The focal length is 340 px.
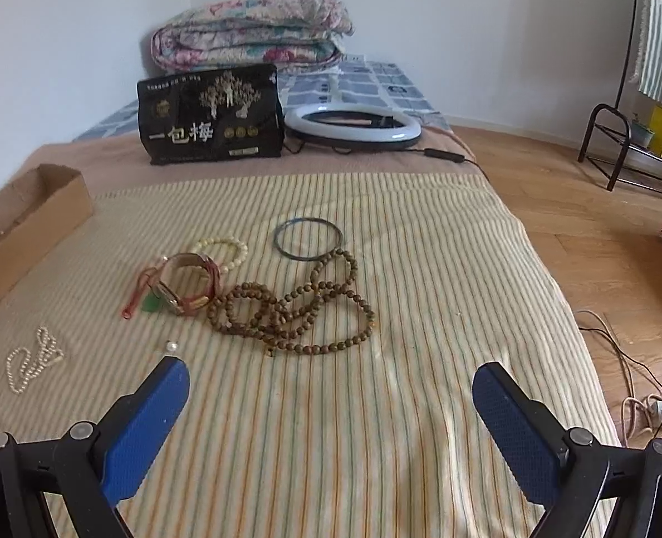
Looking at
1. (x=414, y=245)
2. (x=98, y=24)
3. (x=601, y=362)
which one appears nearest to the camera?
(x=414, y=245)

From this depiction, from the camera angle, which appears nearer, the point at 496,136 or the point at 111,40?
the point at 111,40

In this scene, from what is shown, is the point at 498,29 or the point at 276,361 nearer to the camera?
the point at 276,361

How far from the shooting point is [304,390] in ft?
0.768

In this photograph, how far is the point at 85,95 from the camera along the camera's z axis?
2.410ft

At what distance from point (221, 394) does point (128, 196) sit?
0.355m

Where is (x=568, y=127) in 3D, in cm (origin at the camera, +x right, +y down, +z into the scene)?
(144.7, -84.7, 157.5)

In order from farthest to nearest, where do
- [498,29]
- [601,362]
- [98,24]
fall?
[498,29]
[98,24]
[601,362]

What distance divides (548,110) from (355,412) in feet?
6.803

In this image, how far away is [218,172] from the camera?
482 mm

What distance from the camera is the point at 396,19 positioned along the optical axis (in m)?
1.307

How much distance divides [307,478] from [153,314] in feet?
0.635

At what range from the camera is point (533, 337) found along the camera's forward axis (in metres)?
0.264

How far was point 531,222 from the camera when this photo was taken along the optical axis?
100.2cm

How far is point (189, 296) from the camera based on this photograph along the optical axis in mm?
296

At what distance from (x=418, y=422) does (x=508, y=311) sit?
0.144m

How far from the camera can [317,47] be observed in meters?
1.045

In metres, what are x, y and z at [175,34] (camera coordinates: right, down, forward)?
(-0.570, -0.855, 0.943)

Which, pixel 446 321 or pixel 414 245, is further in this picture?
pixel 414 245

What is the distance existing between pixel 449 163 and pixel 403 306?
0.334m

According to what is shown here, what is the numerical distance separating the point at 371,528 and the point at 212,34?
1374mm

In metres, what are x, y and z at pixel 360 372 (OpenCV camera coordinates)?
(0.022, 0.077, 0.245)

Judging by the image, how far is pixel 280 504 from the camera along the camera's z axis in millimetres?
171
